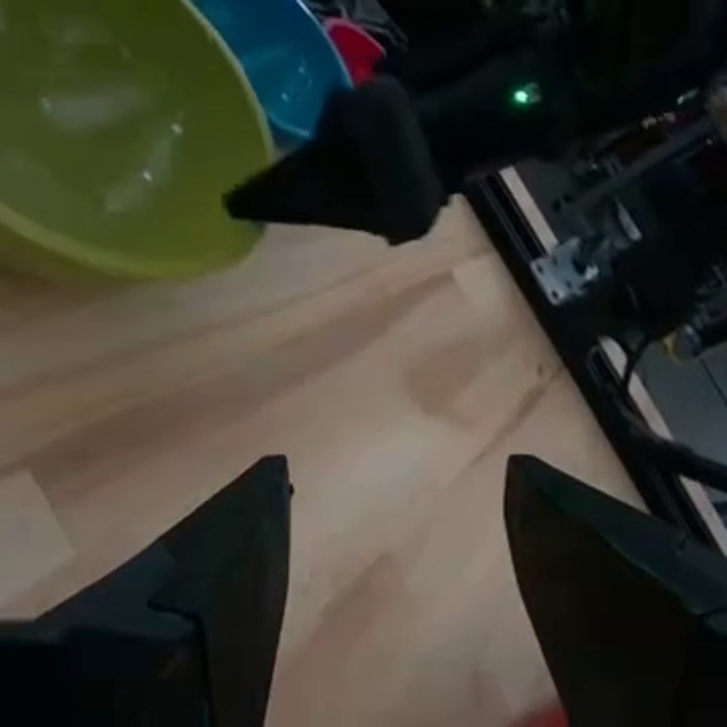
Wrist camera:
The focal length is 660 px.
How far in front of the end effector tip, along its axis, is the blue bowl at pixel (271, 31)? ~40.4 centimeters
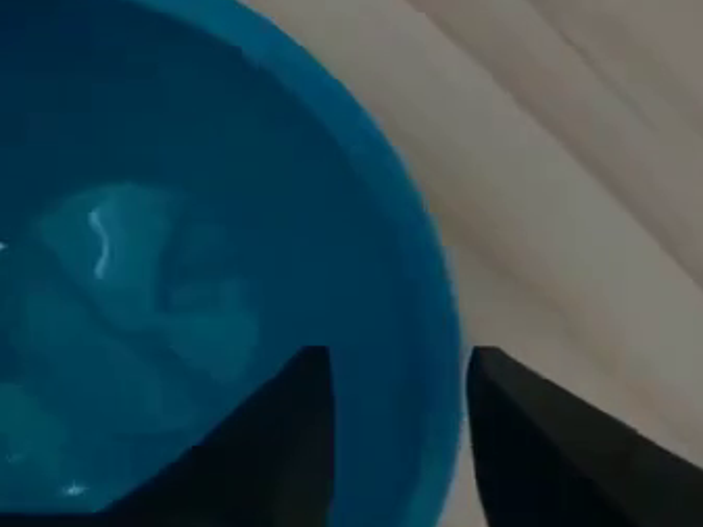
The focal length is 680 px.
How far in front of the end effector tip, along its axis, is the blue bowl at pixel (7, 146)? ~5.2 centimeters
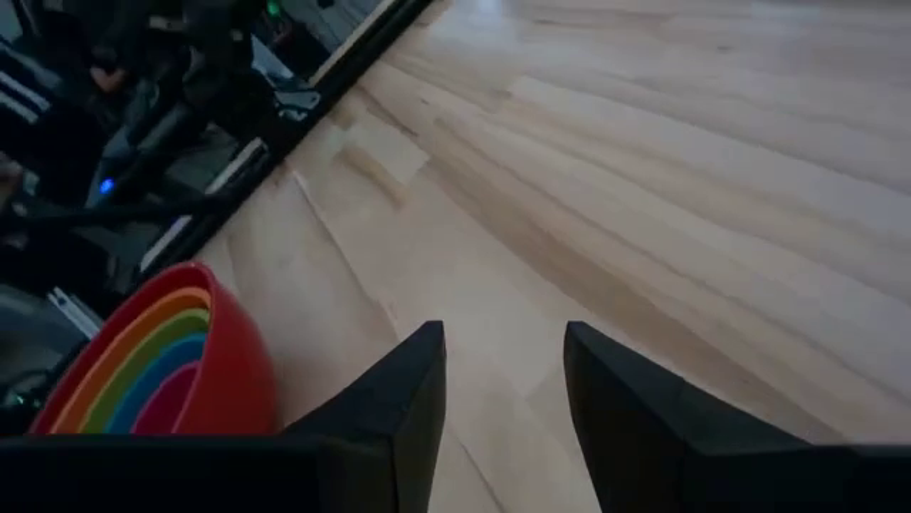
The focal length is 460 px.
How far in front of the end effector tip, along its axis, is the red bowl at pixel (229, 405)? ~15.8 centimeters
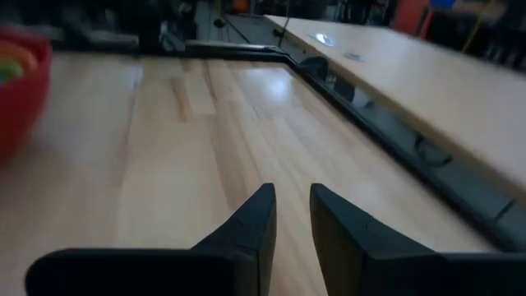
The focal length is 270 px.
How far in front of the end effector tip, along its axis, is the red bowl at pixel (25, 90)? ~16.0 centimeters
